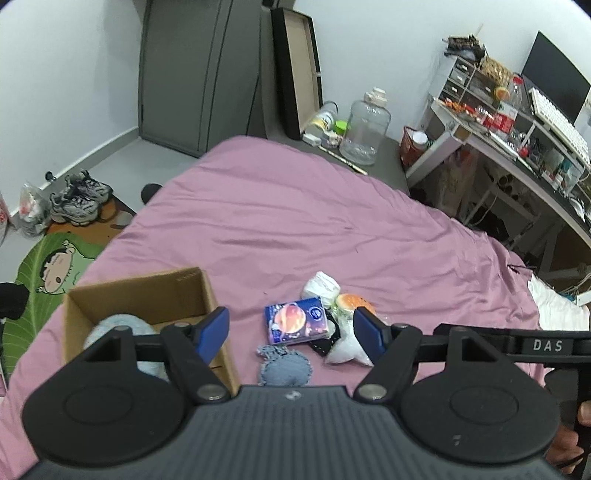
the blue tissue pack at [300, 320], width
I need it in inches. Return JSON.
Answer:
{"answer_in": 2.8}
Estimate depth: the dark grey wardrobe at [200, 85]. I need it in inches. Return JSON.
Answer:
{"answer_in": 43.2}
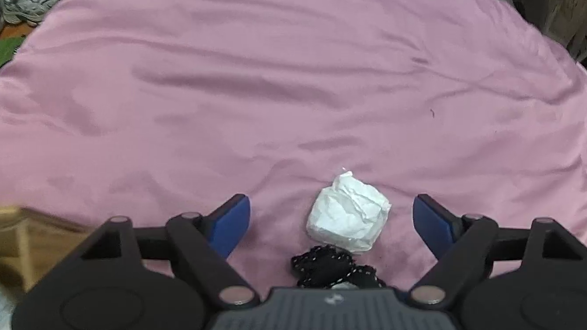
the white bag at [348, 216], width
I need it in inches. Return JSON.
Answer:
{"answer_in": 1.7}
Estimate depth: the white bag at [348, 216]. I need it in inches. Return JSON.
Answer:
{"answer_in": 7.3}
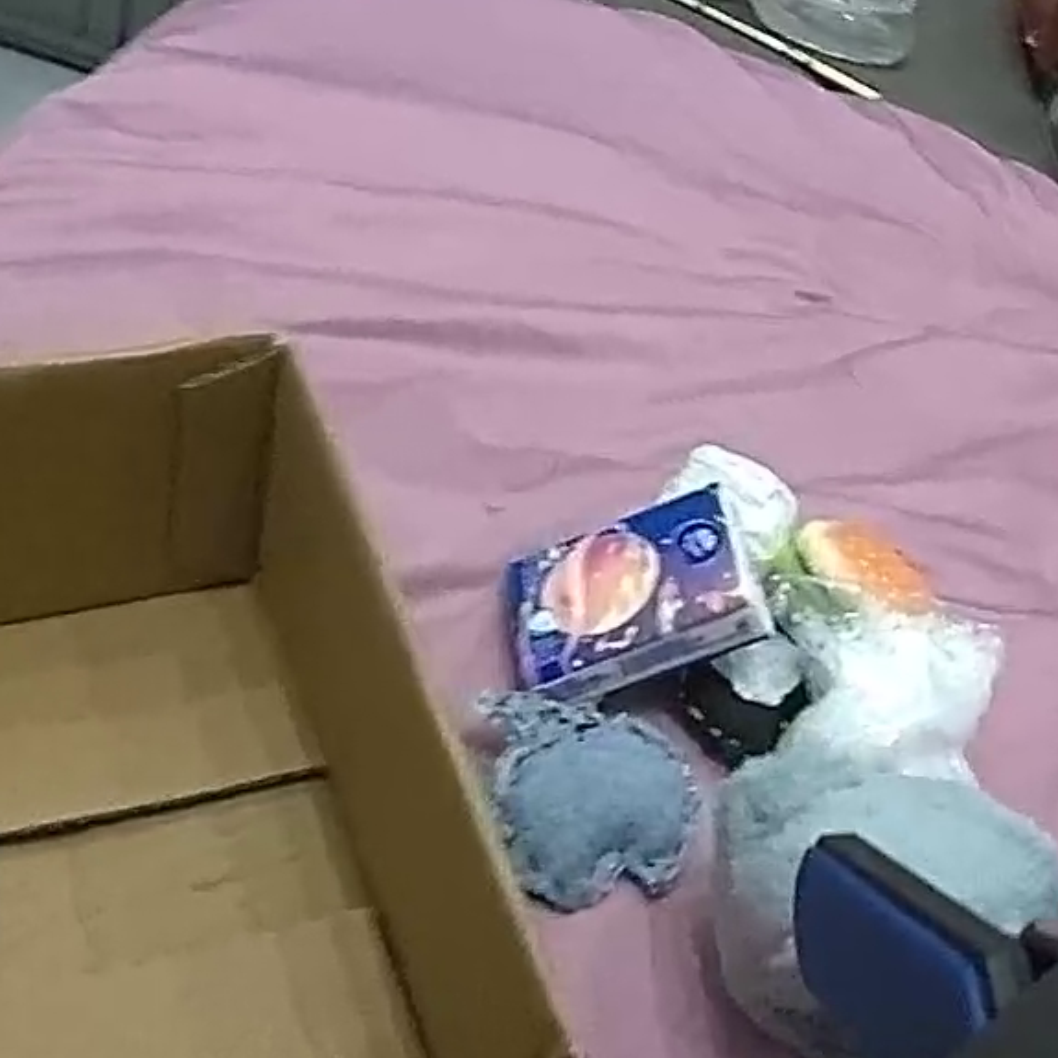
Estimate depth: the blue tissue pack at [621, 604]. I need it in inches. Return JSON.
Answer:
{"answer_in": 15.7}
